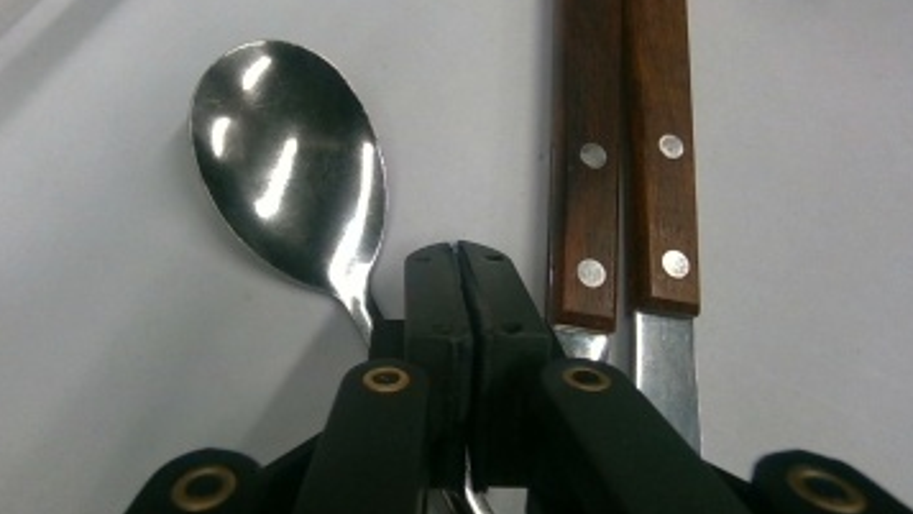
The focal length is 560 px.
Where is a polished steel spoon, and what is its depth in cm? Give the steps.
Pixel: (292, 177)
Endpoints: (233, 229), (380, 156)
Apparent size = √((380 − 233)² + (229 − 156)²) = 164 px
Physical size ≈ 2.8 cm
Distance from the camera = focal length × physical size / apparent size = 560 × 2.8 / 164 = 9.6 cm
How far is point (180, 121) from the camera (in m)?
0.123
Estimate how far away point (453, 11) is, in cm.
14.2
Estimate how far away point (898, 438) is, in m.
0.115
